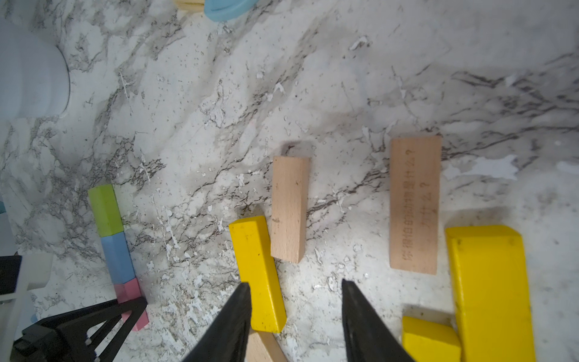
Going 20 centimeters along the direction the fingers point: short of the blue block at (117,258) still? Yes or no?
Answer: no
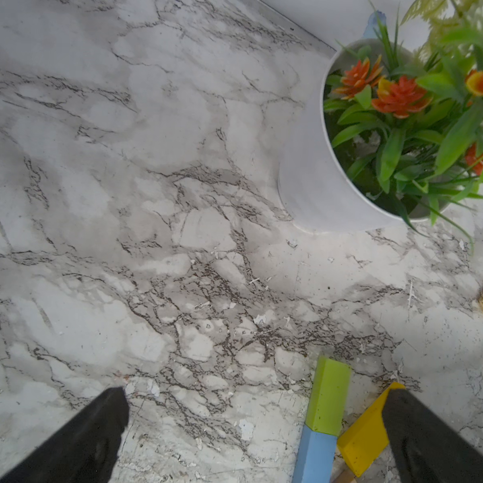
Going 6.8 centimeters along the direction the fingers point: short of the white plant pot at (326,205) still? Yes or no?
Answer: yes
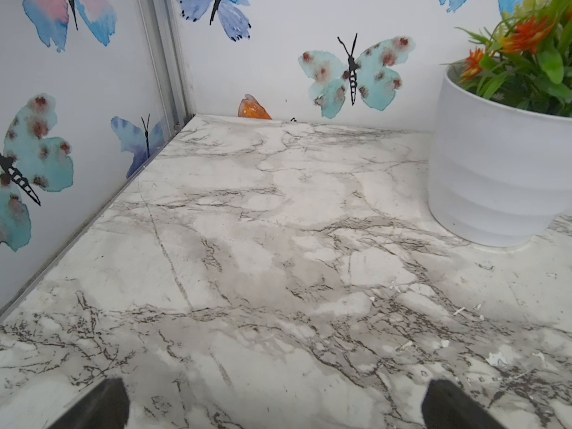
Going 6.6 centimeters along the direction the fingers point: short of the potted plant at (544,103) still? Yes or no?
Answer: yes
